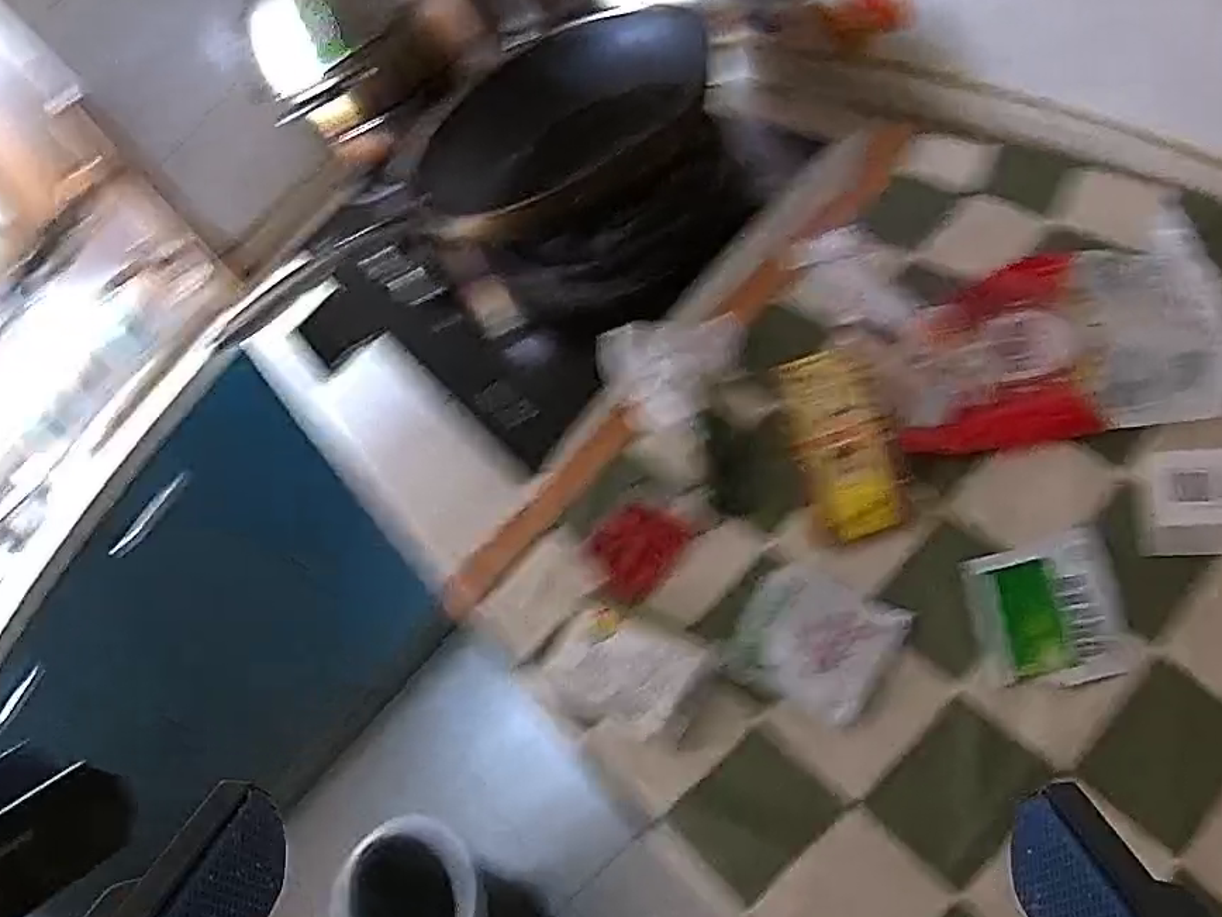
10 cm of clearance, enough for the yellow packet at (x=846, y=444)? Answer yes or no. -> yes
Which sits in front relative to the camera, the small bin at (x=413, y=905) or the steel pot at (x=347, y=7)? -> The steel pot.
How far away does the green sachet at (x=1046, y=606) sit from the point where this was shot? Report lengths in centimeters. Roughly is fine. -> It's 40 cm away.
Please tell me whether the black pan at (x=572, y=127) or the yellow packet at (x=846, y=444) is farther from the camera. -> That's the black pan.
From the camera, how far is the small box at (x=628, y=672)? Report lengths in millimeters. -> 471 mm.
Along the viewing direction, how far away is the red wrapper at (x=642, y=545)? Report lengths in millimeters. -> I'd say 535 mm.
